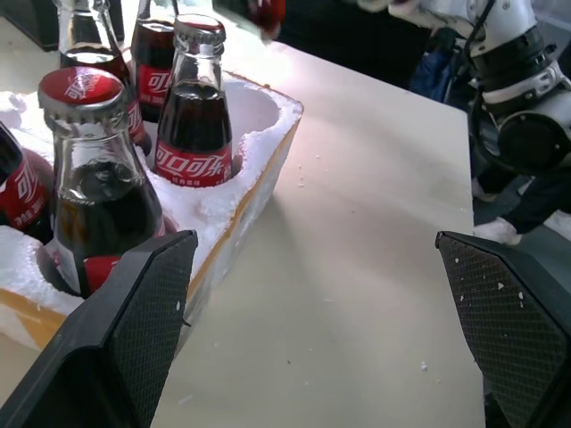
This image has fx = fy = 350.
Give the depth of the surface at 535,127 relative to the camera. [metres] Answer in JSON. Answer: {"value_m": 0.314}
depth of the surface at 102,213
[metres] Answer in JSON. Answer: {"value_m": 0.141}
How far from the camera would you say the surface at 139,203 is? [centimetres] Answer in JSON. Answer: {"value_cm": 15.2}
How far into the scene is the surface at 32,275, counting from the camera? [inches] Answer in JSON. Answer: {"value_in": 6.0}
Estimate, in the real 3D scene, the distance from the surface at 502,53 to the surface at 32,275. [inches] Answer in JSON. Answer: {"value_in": 15.5}
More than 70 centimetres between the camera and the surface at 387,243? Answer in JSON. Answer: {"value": false}
